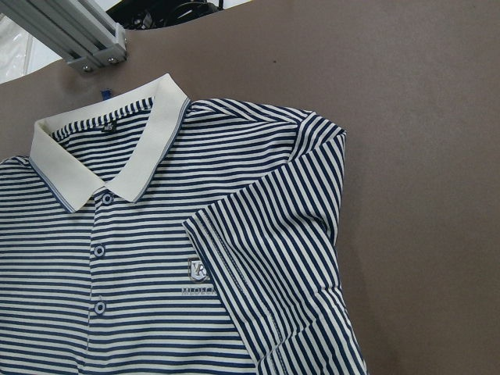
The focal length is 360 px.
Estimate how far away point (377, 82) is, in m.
0.302
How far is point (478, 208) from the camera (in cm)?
25.4
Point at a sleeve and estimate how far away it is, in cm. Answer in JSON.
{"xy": [262, 240], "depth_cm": 28.5}
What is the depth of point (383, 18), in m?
0.315
